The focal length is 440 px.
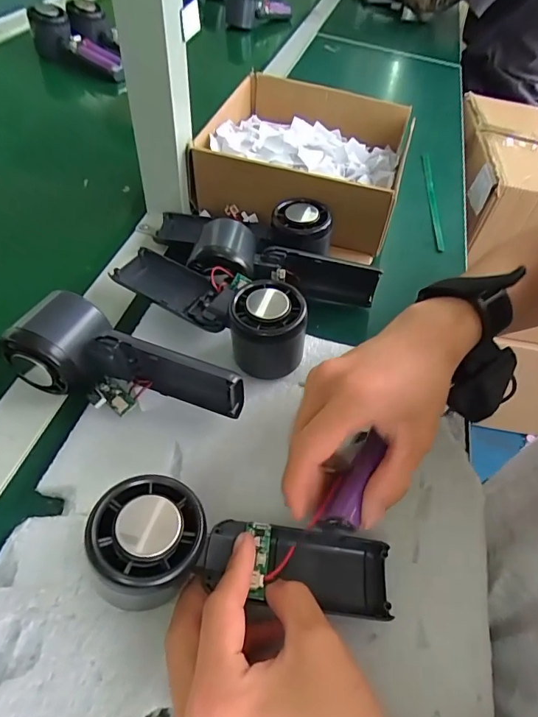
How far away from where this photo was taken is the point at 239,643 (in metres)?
0.182

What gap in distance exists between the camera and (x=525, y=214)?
0.755m

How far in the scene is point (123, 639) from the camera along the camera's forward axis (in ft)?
0.754

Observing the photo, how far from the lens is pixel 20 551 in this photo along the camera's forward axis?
0.828ft

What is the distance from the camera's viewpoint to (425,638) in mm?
237

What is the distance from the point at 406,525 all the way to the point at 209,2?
118.0 centimetres

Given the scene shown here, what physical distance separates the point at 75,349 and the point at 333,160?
1.072 ft

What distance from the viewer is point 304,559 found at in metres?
0.251

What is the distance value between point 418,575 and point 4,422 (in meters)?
0.293

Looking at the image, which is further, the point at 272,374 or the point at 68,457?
the point at 272,374

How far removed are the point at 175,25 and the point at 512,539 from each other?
455mm

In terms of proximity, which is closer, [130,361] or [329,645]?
[329,645]

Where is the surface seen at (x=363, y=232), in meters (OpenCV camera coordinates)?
(0.094, -0.122, 0.434)

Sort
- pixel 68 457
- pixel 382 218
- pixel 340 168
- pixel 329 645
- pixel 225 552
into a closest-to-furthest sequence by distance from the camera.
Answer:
1. pixel 329 645
2. pixel 225 552
3. pixel 68 457
4. pixel 382 218
5. pixel 340 168

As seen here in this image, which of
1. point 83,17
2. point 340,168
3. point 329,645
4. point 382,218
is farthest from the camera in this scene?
point 83,17

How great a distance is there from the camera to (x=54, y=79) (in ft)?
2.407

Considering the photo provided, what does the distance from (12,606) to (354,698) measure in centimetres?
18.0

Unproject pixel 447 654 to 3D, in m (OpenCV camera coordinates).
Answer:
(0.099, 0.163, 0.231)

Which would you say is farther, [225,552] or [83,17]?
[83,17]

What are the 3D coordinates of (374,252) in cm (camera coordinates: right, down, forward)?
(11.0, -10.8, 45.4)

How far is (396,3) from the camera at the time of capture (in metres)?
1.120

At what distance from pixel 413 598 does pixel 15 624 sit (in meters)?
0.216

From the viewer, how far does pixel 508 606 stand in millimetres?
263
